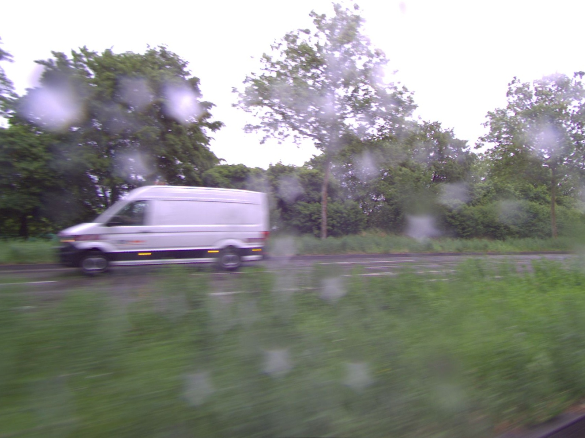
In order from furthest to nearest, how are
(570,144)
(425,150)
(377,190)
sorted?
(425,150), (377,190), (570,144)

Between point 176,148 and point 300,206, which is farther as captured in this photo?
point 300,206

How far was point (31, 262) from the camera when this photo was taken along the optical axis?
11.7 meters

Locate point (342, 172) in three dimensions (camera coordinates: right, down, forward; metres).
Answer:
(5.23, -4.64, 37.09)

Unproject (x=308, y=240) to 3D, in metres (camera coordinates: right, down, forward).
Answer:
(0.73, 0.92, 15.79)

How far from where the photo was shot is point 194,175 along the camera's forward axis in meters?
23.2

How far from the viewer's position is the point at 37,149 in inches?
763

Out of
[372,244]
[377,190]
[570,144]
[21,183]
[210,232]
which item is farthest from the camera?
[377,190]

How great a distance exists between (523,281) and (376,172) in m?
26.4

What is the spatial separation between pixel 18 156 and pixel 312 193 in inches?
677

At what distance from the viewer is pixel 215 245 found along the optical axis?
11336 mm

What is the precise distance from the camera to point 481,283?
5.58 meters

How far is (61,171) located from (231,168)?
931 cm

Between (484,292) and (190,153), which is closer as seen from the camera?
(484,292)

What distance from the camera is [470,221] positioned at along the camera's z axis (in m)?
28.4

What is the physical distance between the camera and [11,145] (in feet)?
61.8

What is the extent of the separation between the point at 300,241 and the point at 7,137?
15.3 metres

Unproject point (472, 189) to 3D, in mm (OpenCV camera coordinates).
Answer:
(19479, -3026, 37832)

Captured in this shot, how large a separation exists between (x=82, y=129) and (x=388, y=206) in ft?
69.1

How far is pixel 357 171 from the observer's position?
32.4 m

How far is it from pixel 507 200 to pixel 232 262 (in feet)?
101

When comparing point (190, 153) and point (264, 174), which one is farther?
point (264, 174)

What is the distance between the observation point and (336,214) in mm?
25574
